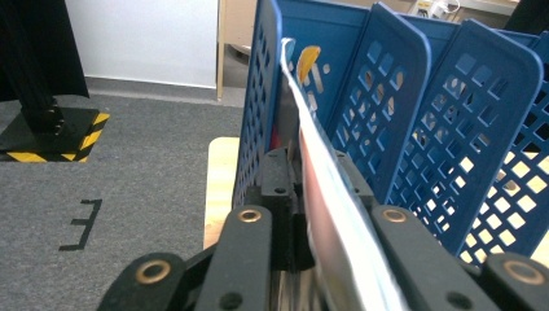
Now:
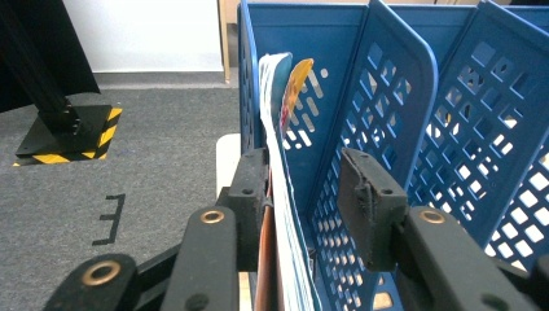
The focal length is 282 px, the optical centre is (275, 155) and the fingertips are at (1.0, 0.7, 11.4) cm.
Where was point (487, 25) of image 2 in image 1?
[469, 39]
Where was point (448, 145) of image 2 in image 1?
[433, 147]
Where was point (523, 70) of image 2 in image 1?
[500, 76]
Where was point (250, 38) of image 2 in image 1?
[276, 19]
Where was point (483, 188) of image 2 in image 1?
[465, 182]
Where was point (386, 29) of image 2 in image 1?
[386, 26]
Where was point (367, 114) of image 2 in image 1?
[364, 104]
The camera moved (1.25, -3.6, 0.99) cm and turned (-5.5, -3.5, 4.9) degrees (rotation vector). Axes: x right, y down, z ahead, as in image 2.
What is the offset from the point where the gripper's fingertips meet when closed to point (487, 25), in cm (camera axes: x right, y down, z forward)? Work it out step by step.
Match in image 1: (469, 39)
Lens distortion: small
With the camera's turn undone = (469, 39) rotated by (5.5, 3.5, -4.9) degrees = (493, -19)
Shift in y = -19 - 25 = -44 px
Pixels from centre = -19 - 155 = -174 px
Depth = (focal length * move down - pixels from centre * move ahead) / shift = (282 * (-3.6) - (-174) * 0.99) / (-44) = (-1015.2 - (-172.26)) / (-44) = -842.94 / (-44) = 19.2 cm
Right of the camera ~ 14.6 cm
Down from the camera ~ -9.0 cm
Offset = (right, down, depth) - fingertips = (14.6, -9.0, 19.2) - (1.0, 0.7, 11.4) = (13.6, -9.7, 7.8) cm
Is that point where the fingertips would close? no
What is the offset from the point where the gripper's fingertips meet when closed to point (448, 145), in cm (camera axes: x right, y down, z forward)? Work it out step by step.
Match in image 1: (433, 147)
Lens distortion: small
With the camera's turn undone = (433, 147) rotated by (5.5, 3.5, -4.9) degrees = (456, 104)
Shift in y = 104 - 145 = -41 px
Pixels from centre = 104 - 155 = -51 px
Depth = (focal length * move down - pixels from centre * move ahead) / shift = (282 * (-3.6) - (-51) * 0.99) / (-41) = (-1015.2 - (-50.49)) / (-41) = -964.71 / (-41) = 23.5 cm
Right of the camera ~ 14.6 cm
Down from the camera ~ -0.8 cm
Offset = (right, down, depth) - fingertips = (14.6, -0.8, 23.5) - (1.0, 0.7, 11.4) = (13.6, -1.5, 12.1) cm
Is that point where the fingertips would close? no
